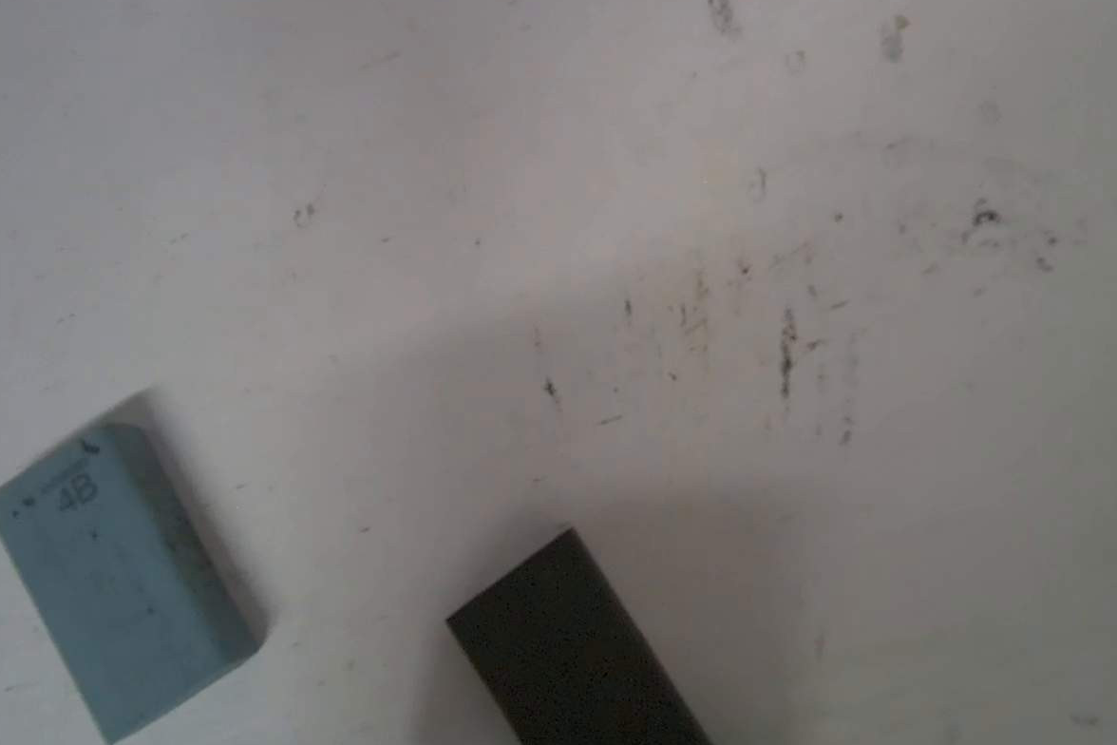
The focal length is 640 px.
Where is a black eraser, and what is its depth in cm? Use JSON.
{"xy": [615, 740], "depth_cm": 10.3}
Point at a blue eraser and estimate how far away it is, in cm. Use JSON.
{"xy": [126, 590], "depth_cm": 10.5}
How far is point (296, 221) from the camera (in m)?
0.12
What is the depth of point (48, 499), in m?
0.11
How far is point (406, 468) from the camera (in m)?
0.11
